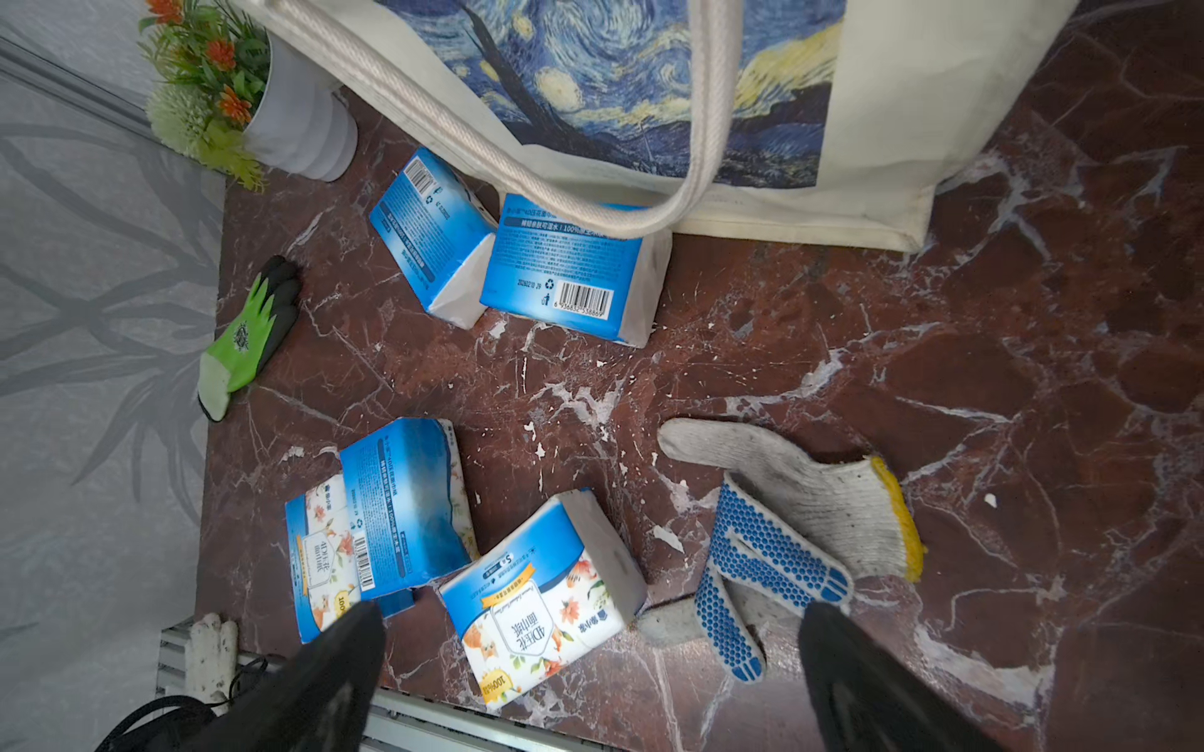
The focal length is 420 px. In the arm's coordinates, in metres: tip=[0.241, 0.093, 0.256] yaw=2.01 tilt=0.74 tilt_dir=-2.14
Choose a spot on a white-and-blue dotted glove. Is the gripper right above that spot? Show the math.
White-and-blue dotted glove: at (762, 554)
Where the gripper would land: (732, 501)
Gap right in the image ≈ 0.019 m
Gap up in the image ≈ -0.030 m
Image right, in the arm's axes = (cos(yaw), sin(yaw)) = (cos(2.01), sin(2.01)) = (-0.425, 0.905)
Image up, in the arm's axes = (-sin(yaw), cos(yaw)) = (-0.905, -0.425)
Move = gap right * image right + gap up * image up = 0.019 * (-0.425, 0.905) + (-0.030) * (-0.905, -0.425) = (0.019, 0.030) m
Target = tip + move = (0.241, 0.093) + (0.019, 0.030) = (0.260, 0.123) m
Distance to move = sqrt(0.019^2 + 0.030^2) = 0.036 m
Lined up (within 0.02 m)? 0.036 >= 0.02, so no
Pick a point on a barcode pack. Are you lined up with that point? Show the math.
Barcode pack: at (382, 523)
Where the gripper would land: (732, 501)
Gap right in the image ≈ -0.283 m
Gap up in the image ≈ -0.029 m
Image right, in the arm's axes = (cos(yaw), sin(yaw)) = (cos(2.01), sin(2.01)) = (-0.425, 0.905)
Image up, in the arm's axes = (-sin(yaw), cos(yaw)) = (-0.905, -0.425)
Move = gap right * image right + gap up * image up = -0.283 * (-0.425, 0.905) + (-0.029) * (-0.905, -0.425) = (0.147, -0.244) m
Target = tip + move = (0.241, 0.093) + (0.147, -0.244) = (0.388, -0.151) m
Distance to move = sqrt(0.147^2 + (-0.244)^2) = 0.285 m
Lined up (within 0.02 m)? 0.285 >= 0.02, so no
